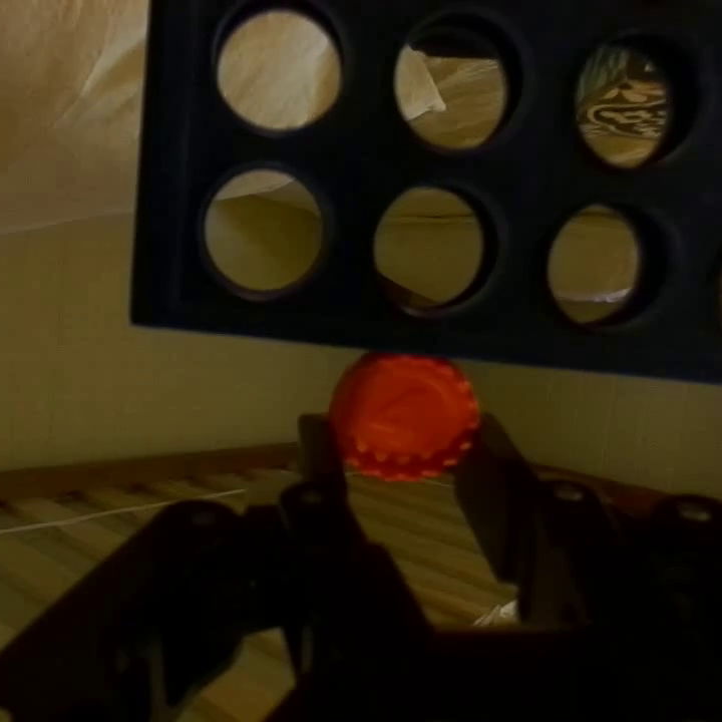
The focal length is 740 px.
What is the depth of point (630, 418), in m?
1.647
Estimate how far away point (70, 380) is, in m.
1.488
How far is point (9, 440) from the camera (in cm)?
140.7
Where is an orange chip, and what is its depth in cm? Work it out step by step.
Pixel: (406, 411)
Edges: (328, 417), (479, 417)
Apparent size = 479 - 328 = 151 px
True size ≈ 3.3 cm
Depth = focal length × true size / apparent size = 740 × 3.3 / 151 = 16.2 cm
